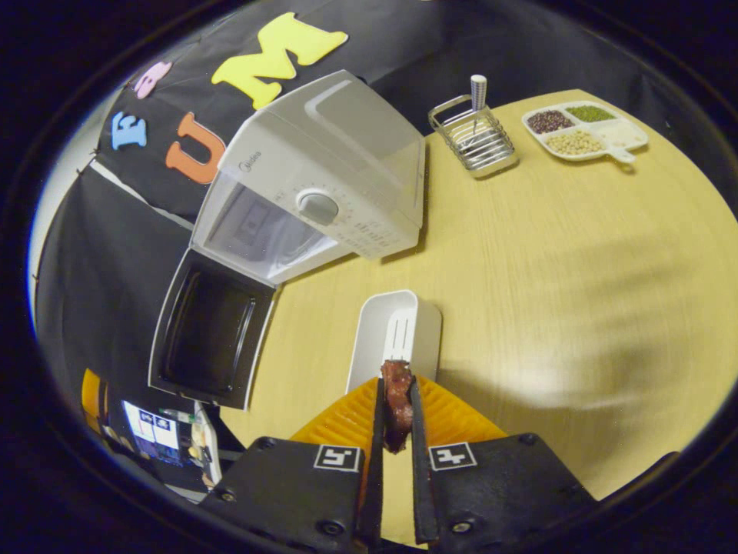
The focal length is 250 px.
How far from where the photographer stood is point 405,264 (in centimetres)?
31.3

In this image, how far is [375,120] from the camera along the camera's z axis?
272mm

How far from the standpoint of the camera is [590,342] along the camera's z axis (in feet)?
0.41

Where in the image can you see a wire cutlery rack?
(474, 140)

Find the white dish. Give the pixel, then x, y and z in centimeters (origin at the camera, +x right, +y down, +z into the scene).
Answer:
(392, 338), at (2.3, 7.1, 24.1)

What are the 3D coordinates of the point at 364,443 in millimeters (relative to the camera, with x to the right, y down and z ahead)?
(-3, 73, 75)

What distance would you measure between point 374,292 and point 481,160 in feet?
0.83

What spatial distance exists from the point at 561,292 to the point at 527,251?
60 millimetres

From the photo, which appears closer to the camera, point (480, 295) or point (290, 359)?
point (480, 295)

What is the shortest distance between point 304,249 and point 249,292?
17.6 cm

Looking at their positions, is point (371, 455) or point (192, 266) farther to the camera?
point (192, 266)

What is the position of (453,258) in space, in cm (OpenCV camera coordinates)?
(9.6, -2.4, 26.6)

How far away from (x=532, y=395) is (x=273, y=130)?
0.32 m

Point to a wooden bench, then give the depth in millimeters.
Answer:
(553, 254), 180 millimeters

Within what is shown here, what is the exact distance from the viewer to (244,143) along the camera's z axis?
16.6 cm

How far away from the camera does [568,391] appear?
11.8 cm

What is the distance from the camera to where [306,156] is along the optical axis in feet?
0.61

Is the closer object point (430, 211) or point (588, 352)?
point (588, 352)

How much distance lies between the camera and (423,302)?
0.20m

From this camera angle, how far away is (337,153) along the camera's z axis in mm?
203
